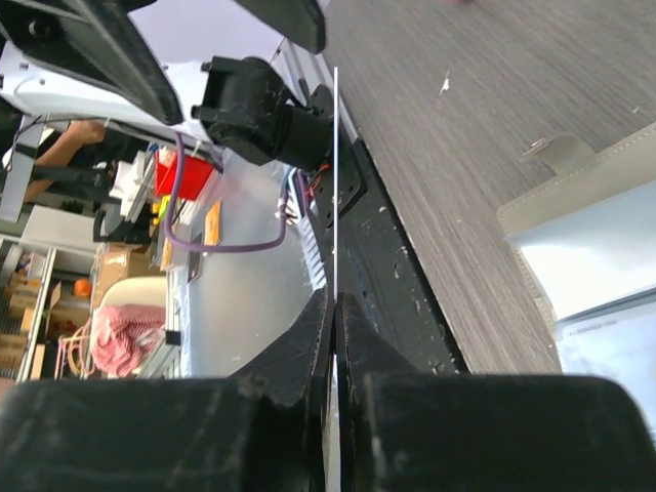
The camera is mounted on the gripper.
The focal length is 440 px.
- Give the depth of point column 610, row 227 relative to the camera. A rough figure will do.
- 21 cm.
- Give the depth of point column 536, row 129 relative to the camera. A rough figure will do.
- 30 cm.
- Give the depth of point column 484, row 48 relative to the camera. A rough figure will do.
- 35 cm.
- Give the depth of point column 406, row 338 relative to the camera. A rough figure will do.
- 35 cm.
